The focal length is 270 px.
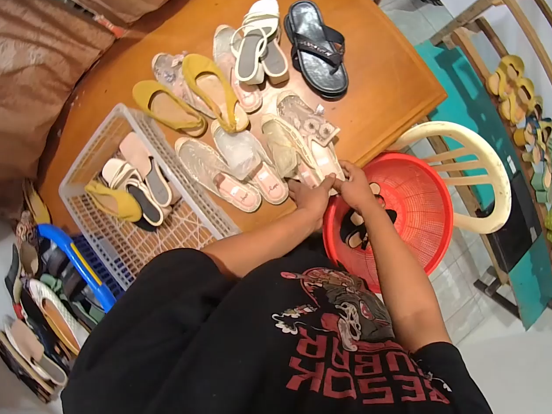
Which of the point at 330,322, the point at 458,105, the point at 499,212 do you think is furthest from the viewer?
the point at 458,105

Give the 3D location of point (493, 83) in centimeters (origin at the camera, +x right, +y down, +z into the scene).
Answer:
(59.0, -34.4, 50.7)

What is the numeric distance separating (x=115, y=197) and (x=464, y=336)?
2.20 meters

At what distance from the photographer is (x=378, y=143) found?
650mm

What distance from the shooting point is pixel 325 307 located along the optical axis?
30.0 centimetres

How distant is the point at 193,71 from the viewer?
57.4cm

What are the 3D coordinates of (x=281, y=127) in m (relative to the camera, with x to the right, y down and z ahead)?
(0.010, -0.177, 0.587)

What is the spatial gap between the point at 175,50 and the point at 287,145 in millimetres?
459

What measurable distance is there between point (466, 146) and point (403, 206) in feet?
1.46

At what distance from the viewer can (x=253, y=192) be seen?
0.66 meters

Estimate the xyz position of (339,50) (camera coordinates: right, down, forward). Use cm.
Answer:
(13.9, -37.2, 55.2)

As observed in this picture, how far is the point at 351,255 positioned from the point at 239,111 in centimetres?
62.2

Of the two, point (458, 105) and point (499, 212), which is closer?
point (499, 212)

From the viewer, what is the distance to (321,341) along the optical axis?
240mm

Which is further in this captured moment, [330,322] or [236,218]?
[236,218]

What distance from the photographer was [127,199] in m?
0.62

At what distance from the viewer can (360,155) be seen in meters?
0.65

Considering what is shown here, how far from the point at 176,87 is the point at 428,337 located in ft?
2.46

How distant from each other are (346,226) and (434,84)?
58.2 centimetres

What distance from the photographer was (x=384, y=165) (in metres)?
0.94

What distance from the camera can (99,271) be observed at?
61.6 centimetres

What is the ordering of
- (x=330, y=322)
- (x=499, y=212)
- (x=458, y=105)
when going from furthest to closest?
(x=458, y=105) → (x=499, y=212) → (x=330, y=322)

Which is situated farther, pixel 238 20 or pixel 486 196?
pixel 486 196
